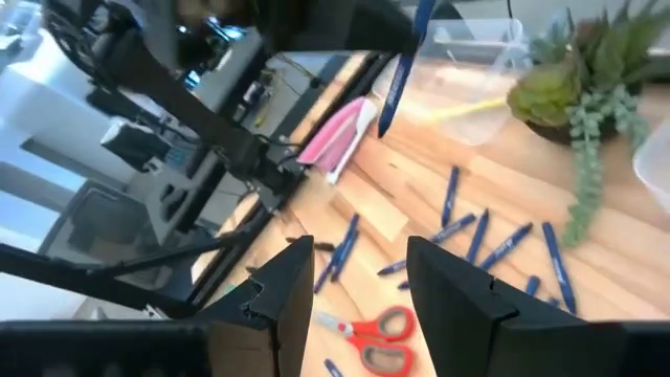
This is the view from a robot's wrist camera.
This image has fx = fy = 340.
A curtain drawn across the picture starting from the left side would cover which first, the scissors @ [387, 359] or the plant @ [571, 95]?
the scissors

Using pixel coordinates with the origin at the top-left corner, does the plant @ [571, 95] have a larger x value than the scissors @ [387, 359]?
yes

